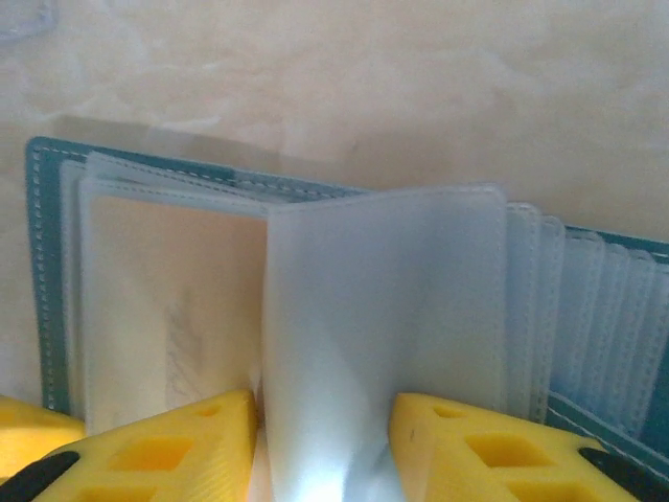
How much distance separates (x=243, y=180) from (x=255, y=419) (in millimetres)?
55

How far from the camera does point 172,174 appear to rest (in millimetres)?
93

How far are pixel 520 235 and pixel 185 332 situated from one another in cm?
7.5

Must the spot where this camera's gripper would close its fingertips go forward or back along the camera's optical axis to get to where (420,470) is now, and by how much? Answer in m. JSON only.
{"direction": "back", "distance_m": 0.019}

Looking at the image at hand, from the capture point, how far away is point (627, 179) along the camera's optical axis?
7.6 centimetres

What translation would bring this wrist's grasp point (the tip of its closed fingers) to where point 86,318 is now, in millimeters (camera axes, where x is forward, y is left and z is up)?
(10, 63, 19)

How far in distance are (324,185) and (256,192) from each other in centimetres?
1.5

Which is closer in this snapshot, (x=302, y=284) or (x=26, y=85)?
(x=302, y=284)

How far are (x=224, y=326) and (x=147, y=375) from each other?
0.086 feet

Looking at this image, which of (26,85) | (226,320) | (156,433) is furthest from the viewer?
(26,85)

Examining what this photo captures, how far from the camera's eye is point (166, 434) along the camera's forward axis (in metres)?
0.070

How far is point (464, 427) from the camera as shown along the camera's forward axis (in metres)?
0.071

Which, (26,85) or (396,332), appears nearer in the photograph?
(396,332)

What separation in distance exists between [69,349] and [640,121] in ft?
0.476

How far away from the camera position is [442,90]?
82mm

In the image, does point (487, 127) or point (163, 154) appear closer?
point (487, 127)

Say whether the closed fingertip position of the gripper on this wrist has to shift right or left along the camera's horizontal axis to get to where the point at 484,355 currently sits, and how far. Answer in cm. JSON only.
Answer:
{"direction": "right", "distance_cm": 2.9}

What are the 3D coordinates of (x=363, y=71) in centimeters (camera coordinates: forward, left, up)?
(8.6, -0.6, 3.9)

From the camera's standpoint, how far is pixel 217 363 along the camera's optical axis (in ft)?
0.309

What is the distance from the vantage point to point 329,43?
0.087 meters

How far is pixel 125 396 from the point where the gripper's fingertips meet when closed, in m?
0.054

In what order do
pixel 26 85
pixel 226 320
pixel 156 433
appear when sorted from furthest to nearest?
1. pixel 26 85
2. pixel 226 320
3. pixel 156 433

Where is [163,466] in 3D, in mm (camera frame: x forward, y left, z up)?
(72, 30, -37)

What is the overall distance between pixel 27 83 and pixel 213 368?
9.4 cm

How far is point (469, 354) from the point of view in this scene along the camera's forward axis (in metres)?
0.081

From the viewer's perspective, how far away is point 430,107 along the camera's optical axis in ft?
0.274

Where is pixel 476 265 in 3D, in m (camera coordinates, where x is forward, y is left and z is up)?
(0.078, -0.027, -0.002)
